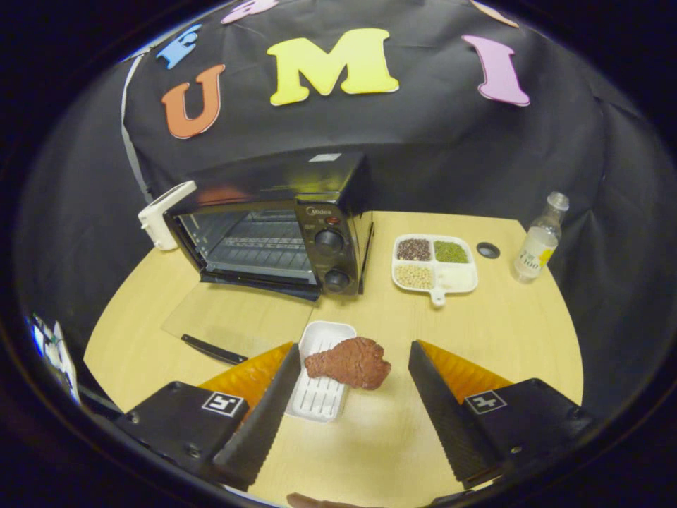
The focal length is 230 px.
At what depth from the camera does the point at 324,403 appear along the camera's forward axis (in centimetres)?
21.9

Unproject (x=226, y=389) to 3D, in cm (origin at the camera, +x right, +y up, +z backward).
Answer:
(-5.5, -7.2, -7.8)

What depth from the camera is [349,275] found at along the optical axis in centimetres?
31.6

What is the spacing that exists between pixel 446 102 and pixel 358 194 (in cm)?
43.1

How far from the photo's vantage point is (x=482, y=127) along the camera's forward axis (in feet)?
1.378

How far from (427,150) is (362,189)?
32.6cm

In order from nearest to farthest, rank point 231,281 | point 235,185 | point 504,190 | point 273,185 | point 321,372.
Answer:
point 321,372 → point 273,185 → point 235,185 → point 231,281 → point 504,190

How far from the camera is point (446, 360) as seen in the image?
10.5 centimetres

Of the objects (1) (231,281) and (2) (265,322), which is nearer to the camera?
(2) (265,322)

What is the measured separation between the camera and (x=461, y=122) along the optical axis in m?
0.430

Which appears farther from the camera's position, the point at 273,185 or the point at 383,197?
the point at 383,197

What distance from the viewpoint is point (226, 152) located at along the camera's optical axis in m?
0.606

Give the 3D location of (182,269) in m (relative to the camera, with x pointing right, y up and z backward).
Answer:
(-0.422, -0.044, -0.502)

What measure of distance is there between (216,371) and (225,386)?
0.916ft

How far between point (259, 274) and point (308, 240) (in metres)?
0.165

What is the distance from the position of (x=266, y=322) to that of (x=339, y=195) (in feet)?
0.853

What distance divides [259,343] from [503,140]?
2.590 ft

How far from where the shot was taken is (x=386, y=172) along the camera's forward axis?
584 mm

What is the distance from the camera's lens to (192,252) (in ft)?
1.250

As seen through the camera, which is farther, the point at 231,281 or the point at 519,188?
the point at 519,188

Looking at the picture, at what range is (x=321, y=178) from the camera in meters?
0.297

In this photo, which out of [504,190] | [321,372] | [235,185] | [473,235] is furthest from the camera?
[504,190]

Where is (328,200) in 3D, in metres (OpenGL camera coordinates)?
(-0.011, 0.068, -0.244)
